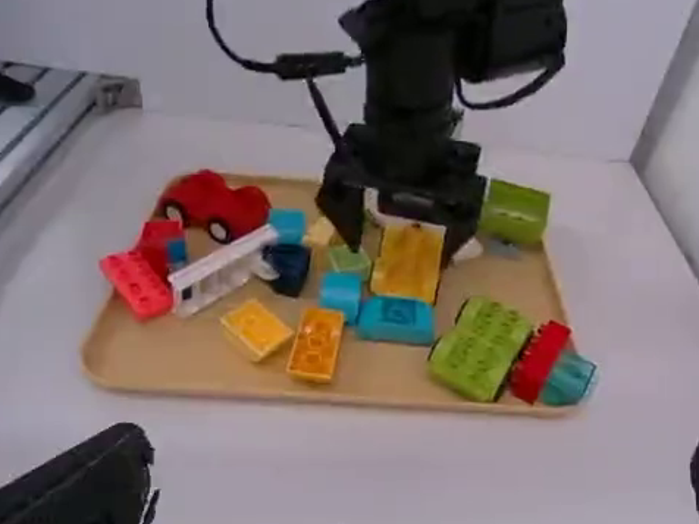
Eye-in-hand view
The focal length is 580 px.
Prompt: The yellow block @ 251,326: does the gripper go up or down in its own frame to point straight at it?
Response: down

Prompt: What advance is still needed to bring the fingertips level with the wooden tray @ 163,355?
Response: 276 mm

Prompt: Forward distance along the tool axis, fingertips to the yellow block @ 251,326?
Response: 293 mm

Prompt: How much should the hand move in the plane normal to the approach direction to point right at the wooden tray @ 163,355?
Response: left 194 mm; down 190 mm

